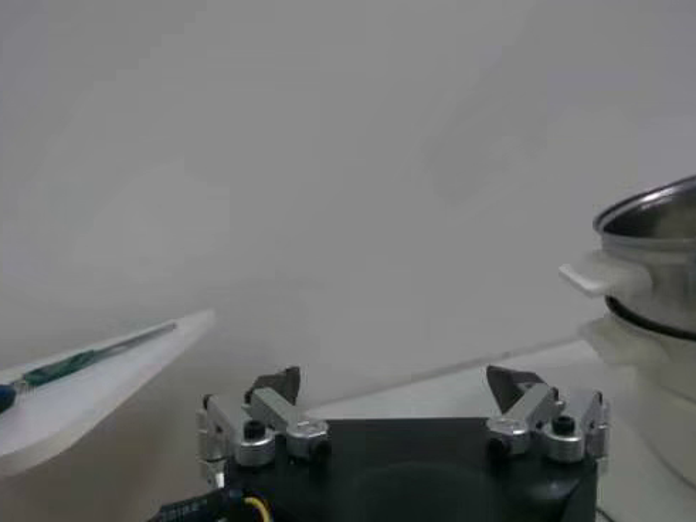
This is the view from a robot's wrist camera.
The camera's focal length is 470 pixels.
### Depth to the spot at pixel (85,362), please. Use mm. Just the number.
568

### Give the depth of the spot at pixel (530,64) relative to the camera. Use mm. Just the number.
628

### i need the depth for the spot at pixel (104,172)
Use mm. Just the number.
677

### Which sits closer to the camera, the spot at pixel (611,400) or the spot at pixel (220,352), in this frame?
spot at pixel (611,400)

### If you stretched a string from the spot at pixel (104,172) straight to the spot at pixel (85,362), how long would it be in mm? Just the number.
272

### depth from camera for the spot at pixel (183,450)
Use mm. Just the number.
790

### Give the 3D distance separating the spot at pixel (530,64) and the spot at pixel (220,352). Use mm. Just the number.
621

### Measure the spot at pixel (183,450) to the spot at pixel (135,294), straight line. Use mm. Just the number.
281

